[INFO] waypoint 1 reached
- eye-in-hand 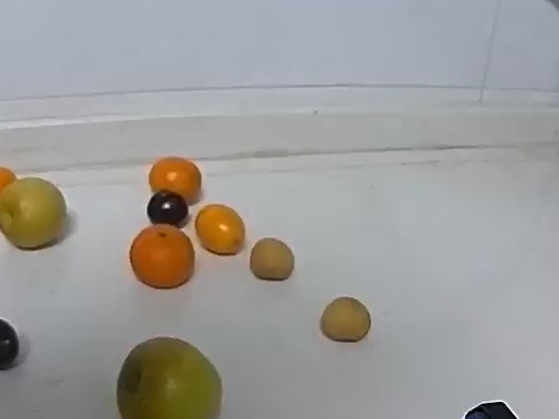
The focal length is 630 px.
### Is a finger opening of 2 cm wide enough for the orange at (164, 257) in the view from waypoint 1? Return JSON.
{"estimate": false}

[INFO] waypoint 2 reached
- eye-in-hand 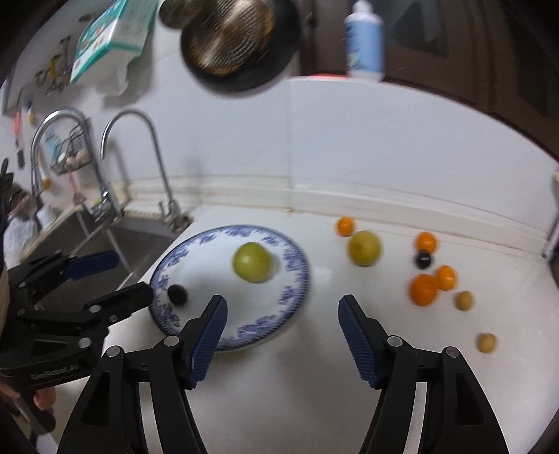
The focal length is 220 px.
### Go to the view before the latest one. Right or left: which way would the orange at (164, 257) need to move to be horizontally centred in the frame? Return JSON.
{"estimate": "right"}

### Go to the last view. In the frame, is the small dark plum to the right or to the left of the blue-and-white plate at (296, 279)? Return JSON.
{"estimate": "left"}

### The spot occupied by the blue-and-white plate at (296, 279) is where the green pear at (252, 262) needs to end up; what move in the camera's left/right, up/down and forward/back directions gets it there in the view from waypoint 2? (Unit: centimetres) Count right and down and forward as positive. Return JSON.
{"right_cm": 5.3, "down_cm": 2.2, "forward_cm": 1.0}

